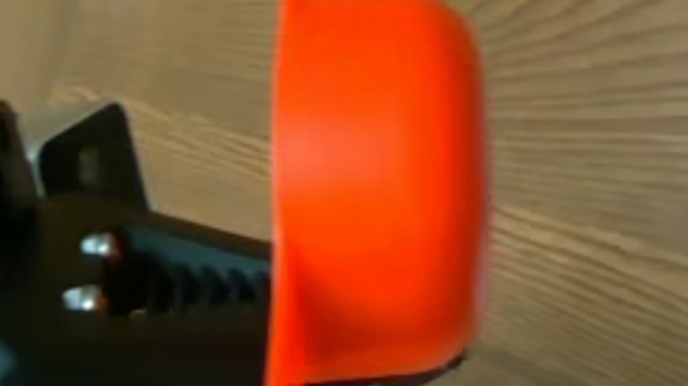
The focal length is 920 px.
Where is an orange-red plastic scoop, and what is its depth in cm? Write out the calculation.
Position in the image: (379, 60)
Endpoints: (274, 251), (482, 258)
Apparent span = √((482 − 274)² + (258 − 251)²) = 208 px
Actual span ≈ 2.9 cm
Distance from the camera = focal length × actual span / apparent span = 920 × 2.9 / 208 = 12.8 cm
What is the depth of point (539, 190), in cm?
47.7
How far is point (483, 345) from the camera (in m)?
0.484
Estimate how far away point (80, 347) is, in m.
0.129
